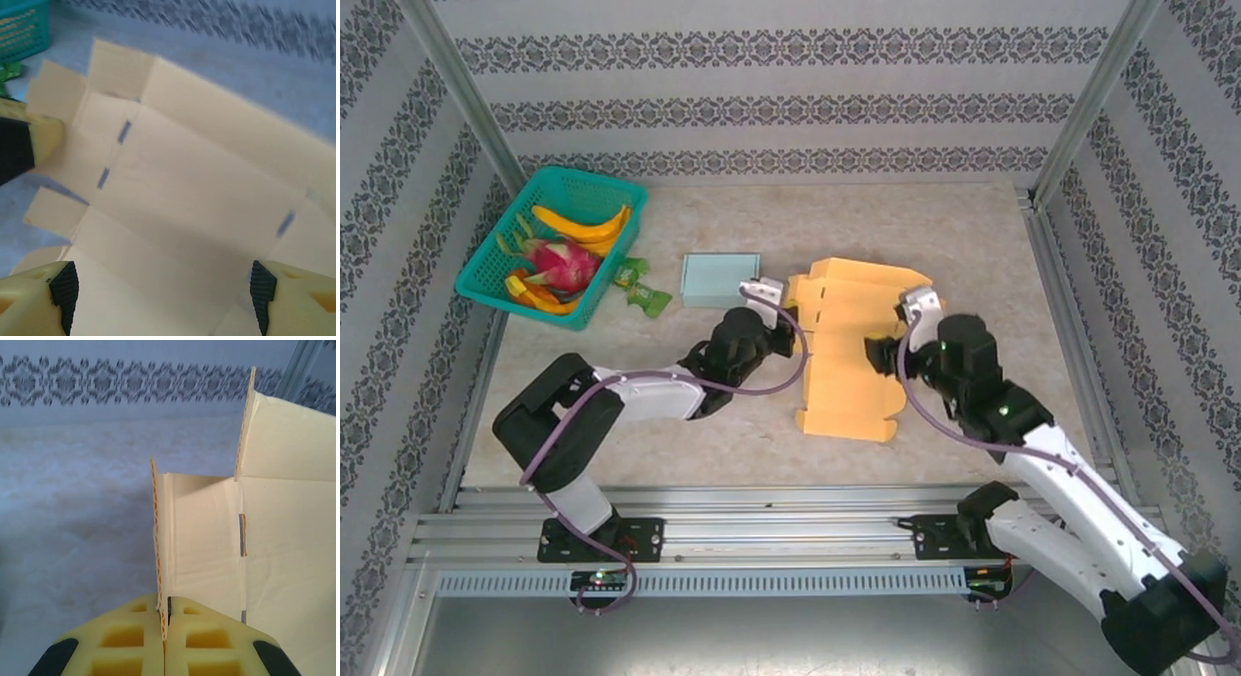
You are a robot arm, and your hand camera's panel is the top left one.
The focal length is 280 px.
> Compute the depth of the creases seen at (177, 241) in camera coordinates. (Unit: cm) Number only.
22.5
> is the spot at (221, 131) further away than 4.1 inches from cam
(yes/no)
yes
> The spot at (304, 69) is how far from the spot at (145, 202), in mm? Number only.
453
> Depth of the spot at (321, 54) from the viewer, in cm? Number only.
48.9
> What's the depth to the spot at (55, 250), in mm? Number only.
309
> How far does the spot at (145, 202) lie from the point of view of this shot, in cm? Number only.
22.9
